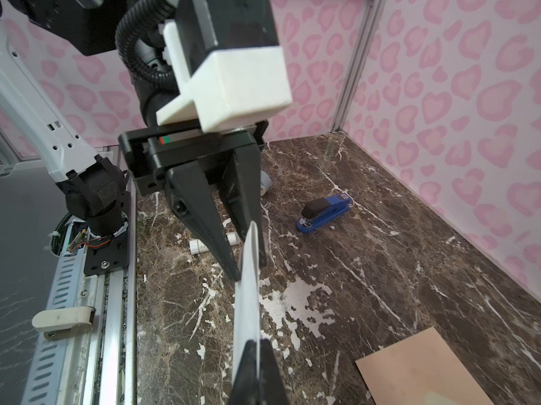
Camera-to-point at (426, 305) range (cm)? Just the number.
42.9

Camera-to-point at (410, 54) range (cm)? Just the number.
64.1

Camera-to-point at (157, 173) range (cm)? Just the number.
13.2

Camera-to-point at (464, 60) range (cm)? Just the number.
53.9

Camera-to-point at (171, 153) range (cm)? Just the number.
13.3

